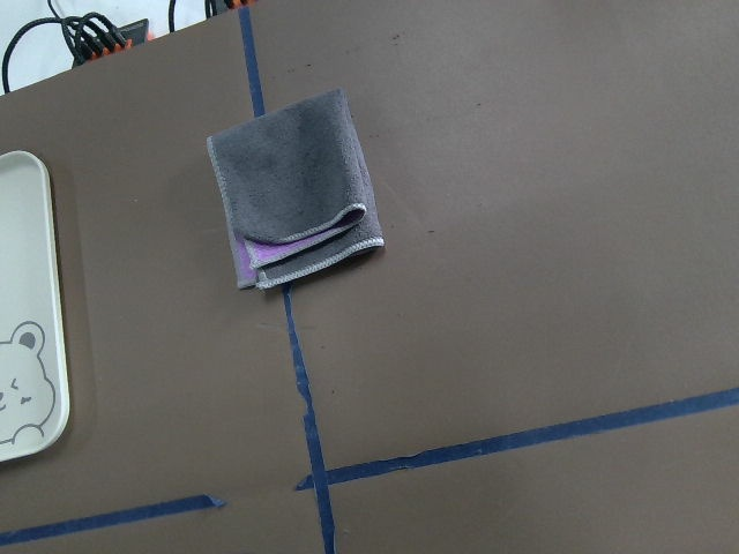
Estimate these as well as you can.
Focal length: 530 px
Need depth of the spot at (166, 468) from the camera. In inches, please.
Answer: Around 15.9 inches
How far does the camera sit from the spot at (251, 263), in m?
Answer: Around 0.408 meters
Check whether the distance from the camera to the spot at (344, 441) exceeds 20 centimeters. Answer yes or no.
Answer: Yes
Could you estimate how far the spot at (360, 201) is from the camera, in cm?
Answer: Around 37.9 centimeters
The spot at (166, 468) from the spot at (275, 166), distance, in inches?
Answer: Around 9.6 inches
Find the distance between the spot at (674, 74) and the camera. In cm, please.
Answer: Around 37.8 centimeters
